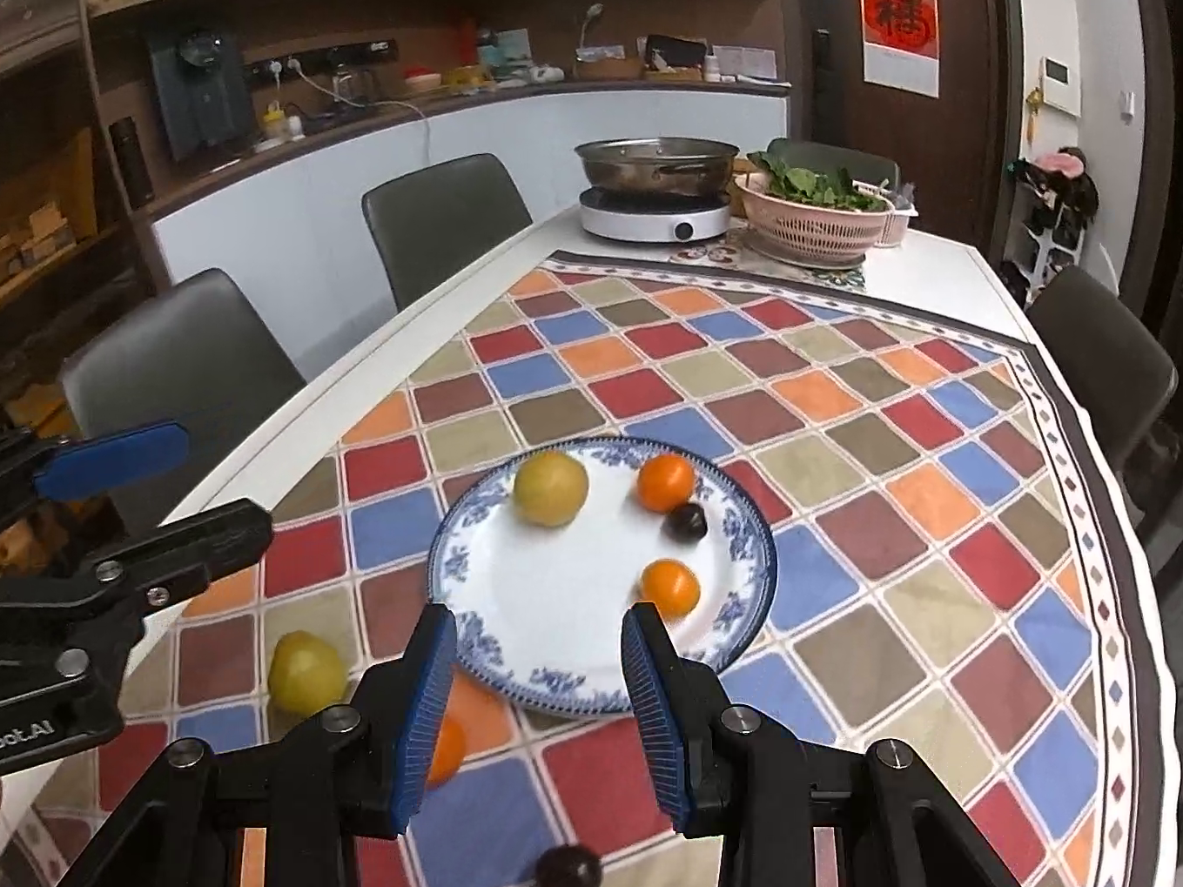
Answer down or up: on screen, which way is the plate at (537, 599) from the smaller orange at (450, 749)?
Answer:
up
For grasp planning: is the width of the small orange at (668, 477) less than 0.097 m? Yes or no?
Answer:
yes
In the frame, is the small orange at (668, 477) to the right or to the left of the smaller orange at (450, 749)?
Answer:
right
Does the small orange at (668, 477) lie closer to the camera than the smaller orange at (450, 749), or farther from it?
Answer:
farther
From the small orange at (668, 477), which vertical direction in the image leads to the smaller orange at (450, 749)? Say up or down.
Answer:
down
